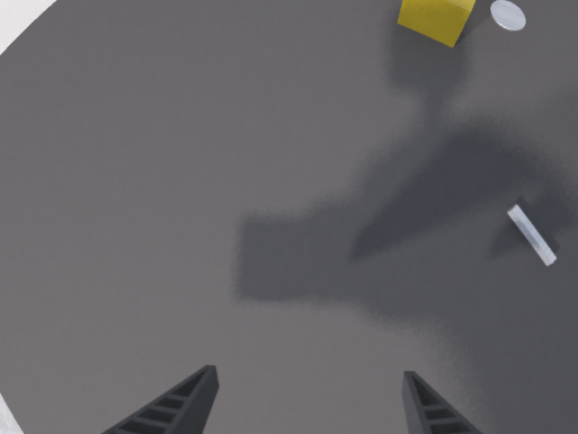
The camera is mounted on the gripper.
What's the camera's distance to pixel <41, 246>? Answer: It's roughly 7.8 inches from the lens.
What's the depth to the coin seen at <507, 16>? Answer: It's about 7.2 inches away.
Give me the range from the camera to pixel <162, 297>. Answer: Estimated at 7.2 inches.
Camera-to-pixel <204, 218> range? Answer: Depth: 7.4 inches.
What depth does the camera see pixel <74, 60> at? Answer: Close to 8.5 inches.
